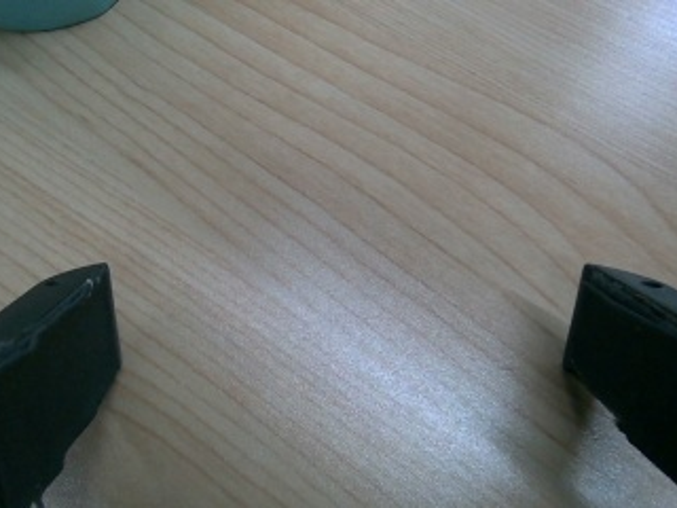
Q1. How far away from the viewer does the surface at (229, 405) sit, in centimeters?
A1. 9.2 cm

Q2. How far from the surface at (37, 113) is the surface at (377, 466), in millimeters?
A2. 127 mm

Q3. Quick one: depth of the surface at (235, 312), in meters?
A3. 0.101 m

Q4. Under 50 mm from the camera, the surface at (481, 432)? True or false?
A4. False

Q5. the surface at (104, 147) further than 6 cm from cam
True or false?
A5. True

